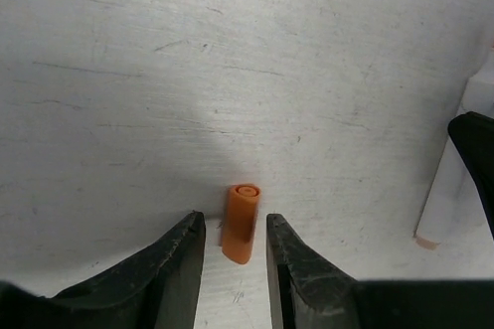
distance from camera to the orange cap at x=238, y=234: 15cm
